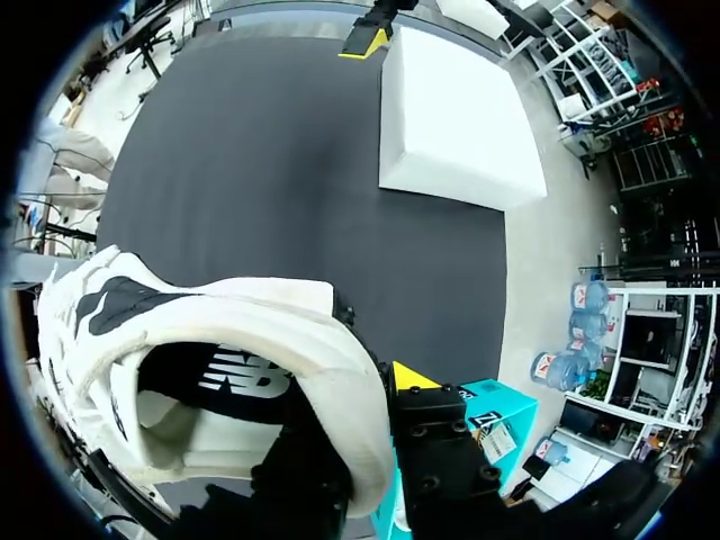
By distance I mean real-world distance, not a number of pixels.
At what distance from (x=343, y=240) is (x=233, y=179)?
0.237 m

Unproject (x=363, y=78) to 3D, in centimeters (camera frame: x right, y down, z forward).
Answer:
(-3.1, -46.5, 40.8)

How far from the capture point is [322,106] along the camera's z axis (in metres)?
0.385

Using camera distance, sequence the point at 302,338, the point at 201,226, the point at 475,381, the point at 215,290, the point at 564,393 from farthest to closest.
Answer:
1. the point at 564,393
2. the point at 475,381
3. the point at 201,226
4. the point at 215,290
5. the point at 302,338

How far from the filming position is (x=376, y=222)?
409 mm

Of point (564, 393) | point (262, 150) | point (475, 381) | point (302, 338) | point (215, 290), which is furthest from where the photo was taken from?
point (564, 393)

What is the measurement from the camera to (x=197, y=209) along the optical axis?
32.3 cm

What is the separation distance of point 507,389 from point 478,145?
0.470m

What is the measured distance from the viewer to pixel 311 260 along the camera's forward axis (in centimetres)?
37.9

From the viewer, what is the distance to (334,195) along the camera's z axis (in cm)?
39.1

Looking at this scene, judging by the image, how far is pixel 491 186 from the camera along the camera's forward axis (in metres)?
0.349

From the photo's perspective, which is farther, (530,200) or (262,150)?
(530,200)

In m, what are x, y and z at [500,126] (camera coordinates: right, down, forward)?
(0.227, -0.278, 0.329)

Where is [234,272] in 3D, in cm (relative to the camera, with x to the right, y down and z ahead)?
(-23.8, -0.7, 34.4)

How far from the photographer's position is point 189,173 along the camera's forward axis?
12.40 inches

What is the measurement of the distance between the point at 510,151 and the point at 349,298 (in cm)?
39.1

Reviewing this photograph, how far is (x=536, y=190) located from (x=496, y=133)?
4.97 inches

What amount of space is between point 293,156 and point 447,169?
10.61 inches

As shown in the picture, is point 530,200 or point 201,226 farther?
point 530,200

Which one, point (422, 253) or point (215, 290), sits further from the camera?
point (422, 253)

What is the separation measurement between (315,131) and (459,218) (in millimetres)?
338

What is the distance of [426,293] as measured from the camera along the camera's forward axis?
0.433 meters

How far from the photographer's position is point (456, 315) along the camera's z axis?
45.0 cm
